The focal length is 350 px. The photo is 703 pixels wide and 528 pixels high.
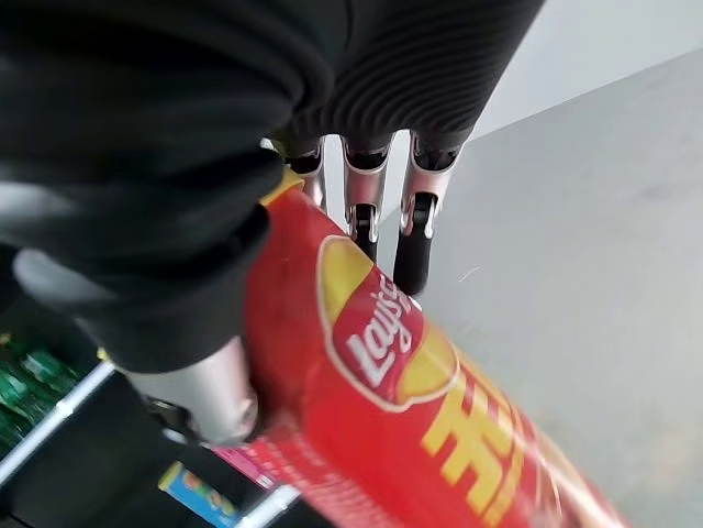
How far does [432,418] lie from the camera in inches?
3.35

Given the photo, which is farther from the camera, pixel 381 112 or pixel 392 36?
pixel 381 112

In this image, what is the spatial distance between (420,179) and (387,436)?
0.287 ft

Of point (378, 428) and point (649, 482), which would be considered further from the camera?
point (649, 482)

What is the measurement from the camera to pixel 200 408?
6.9 cm

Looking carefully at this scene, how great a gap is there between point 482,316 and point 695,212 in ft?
0.60

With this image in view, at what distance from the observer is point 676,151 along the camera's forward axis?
33.8 cm

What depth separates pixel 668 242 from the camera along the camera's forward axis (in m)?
0.27

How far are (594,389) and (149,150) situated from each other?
0.911 ft

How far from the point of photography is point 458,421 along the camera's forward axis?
0.285 feet

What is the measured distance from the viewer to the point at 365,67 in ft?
0.22

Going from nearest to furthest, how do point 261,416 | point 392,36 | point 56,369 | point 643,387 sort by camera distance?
point 392,36, point 261,416, point 643,387, point 56,369

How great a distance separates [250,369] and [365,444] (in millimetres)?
32

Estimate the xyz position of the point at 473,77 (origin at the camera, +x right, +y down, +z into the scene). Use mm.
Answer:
(30, -44, 75)

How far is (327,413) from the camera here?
0.260 feet

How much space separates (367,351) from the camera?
0.08 m

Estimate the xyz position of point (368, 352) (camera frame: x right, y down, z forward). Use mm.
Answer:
(8, 17, 84)

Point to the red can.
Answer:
(394, 395)
